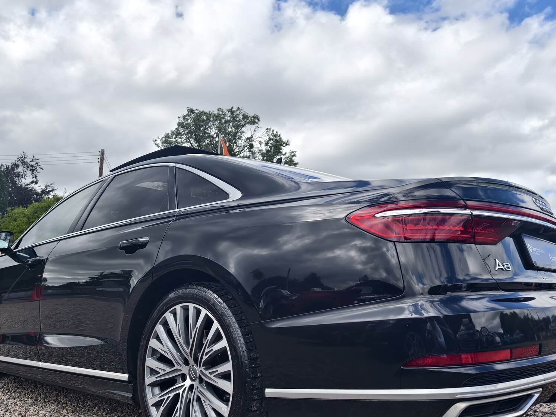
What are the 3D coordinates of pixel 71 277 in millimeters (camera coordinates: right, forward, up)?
(-1204, 3028, -403)

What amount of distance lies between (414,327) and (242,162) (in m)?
1.34

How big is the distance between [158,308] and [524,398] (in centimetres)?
157

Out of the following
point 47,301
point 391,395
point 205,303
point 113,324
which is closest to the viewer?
point 391,395

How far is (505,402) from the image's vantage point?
75.3 inches

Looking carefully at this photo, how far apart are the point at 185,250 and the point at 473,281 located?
4.03 ft

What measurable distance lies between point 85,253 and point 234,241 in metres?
1.21

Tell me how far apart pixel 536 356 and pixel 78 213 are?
9.31ft

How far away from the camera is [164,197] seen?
2.91 meters

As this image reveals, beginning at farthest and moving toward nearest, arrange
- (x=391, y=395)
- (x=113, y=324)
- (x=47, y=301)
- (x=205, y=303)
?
(x=47, y=301) > (x=113, y=324) > (x=205, y=303) > (x=391, y=395)

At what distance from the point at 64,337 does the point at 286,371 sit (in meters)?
1.66

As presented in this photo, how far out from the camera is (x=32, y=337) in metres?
3.30

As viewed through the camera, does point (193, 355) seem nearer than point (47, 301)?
Yes

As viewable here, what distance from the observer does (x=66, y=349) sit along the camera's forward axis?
9.84ft

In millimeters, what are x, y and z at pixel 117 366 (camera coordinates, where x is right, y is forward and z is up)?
(-811, 2632, -803)

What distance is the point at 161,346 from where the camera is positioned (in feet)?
7.87

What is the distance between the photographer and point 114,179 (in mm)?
3443

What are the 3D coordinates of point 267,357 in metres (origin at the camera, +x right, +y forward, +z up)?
(-0.04, 2.02, -0.57)

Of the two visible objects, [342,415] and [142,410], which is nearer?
[342,415]

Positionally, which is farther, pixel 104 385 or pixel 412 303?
pixel 104 385

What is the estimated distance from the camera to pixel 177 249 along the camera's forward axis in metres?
2.44

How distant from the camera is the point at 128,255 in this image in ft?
8.86

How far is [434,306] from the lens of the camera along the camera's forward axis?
71.0 inches
